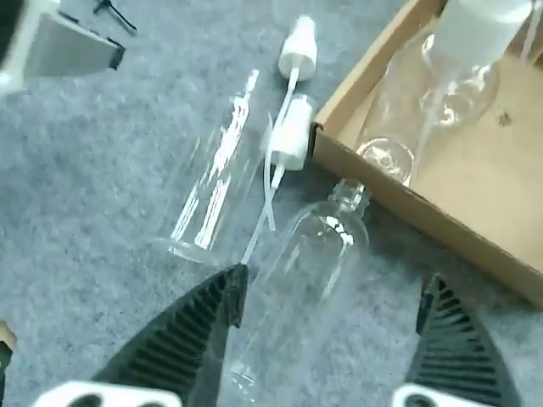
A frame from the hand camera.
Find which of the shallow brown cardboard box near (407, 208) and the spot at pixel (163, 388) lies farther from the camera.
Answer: The shallow brown cardboard box near (407, 208)
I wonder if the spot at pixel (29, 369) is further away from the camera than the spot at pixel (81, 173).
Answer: No
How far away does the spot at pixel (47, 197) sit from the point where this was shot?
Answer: ~21.7 cm
